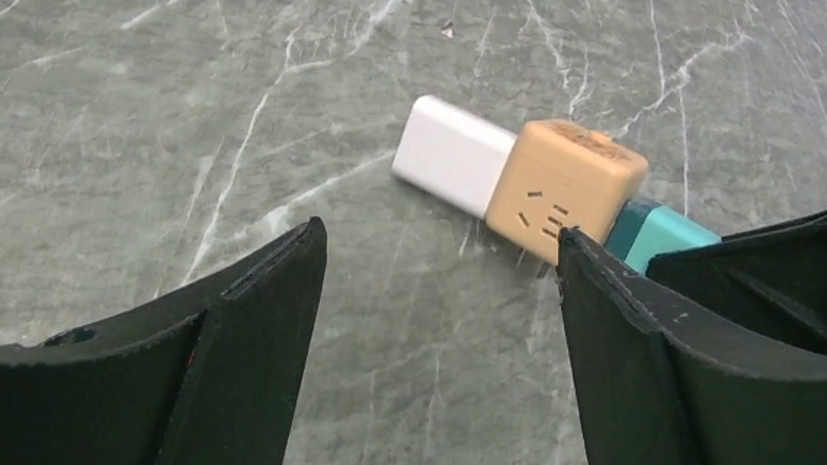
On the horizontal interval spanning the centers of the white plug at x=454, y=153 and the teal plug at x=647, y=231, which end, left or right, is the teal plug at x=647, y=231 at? right
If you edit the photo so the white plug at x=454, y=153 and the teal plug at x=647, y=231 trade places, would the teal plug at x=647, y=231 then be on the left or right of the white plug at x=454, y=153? left
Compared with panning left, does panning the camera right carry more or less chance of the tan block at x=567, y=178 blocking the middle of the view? more
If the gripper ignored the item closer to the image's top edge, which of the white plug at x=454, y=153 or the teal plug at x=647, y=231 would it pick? the teal plug
